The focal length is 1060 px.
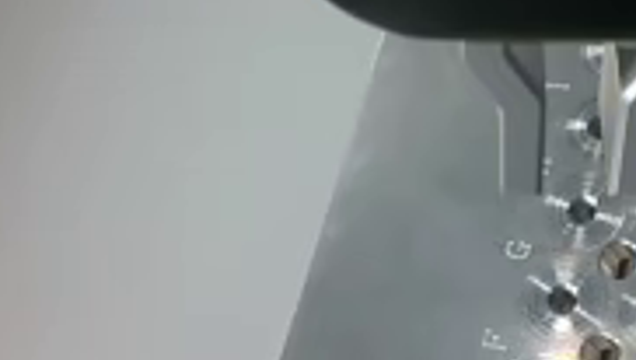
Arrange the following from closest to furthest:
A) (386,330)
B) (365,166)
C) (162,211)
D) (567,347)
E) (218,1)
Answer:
1. (567,347)
2. (386,330)
3. (365,166)
4. (162,211)
5. (218,1)

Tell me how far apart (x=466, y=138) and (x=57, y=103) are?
3.741 feet

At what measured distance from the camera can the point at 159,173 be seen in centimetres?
120.5

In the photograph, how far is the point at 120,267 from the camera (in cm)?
117.7

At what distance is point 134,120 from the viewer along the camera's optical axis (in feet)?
4.124

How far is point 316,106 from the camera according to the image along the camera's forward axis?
1.138 meters

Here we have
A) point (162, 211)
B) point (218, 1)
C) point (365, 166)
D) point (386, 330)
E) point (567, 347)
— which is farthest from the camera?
point (218, 1)

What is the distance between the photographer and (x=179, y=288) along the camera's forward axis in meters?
1.127

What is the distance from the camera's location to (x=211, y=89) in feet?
4.006

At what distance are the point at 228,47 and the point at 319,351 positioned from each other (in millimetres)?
1017

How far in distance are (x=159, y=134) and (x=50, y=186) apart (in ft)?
0.473

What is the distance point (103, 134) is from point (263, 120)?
21.4 centimetres

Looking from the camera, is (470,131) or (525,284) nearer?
(525,284)

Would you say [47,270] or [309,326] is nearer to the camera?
[309,326]

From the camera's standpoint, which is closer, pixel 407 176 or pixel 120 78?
pixel 407 176

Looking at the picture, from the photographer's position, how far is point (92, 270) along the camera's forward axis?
1.195 meters

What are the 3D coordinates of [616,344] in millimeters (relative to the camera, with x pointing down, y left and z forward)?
(33, -59, 208)

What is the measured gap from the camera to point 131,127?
4.119ft

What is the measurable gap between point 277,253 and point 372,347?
33.63 inches

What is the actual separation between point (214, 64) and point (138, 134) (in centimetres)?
11.6

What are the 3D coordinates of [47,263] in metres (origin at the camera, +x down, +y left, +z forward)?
(0.090, 0.290, 1.230)

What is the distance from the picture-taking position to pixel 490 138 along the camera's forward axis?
0.788ft

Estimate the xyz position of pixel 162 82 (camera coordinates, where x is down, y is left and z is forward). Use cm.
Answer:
(-11.3, 17.6, 126.1)
